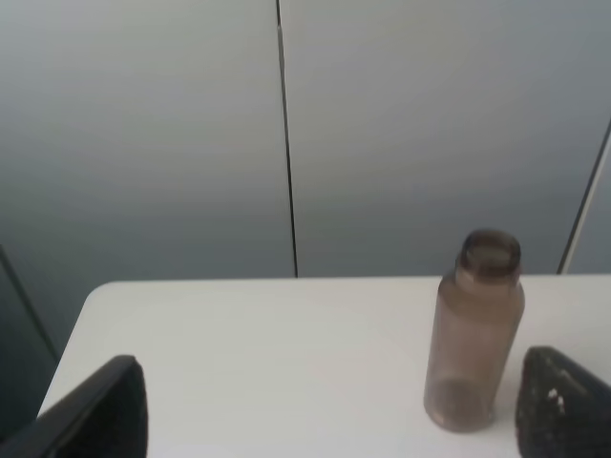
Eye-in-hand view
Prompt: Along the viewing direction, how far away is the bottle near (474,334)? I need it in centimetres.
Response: Around 41.2 centimetres

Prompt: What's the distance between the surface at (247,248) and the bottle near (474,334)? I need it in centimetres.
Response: Around 48.3 centimetres

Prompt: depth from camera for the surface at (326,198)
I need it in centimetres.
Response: Around 78.8 centimetres

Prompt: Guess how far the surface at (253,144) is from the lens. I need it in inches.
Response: Around 28.7 inches

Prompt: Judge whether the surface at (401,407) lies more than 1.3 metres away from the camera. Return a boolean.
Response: False

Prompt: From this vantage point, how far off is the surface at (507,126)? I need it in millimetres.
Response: Around 705 millimetres

